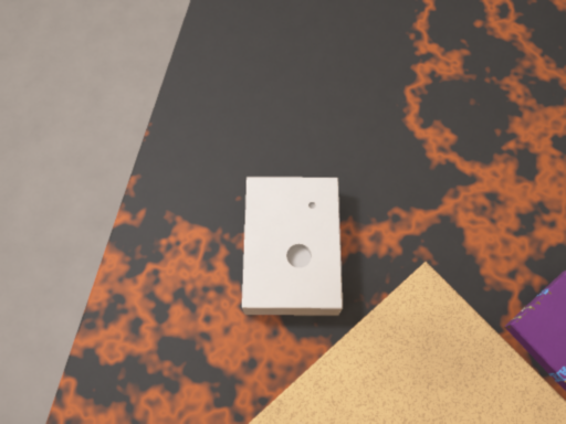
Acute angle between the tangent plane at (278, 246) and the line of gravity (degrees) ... 90°
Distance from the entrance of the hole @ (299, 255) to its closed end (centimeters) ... 0.7 cm
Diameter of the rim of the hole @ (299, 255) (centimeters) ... 1.5 cm
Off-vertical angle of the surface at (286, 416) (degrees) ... 90°
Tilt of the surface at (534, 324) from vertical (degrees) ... 90°
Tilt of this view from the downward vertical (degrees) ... 21°
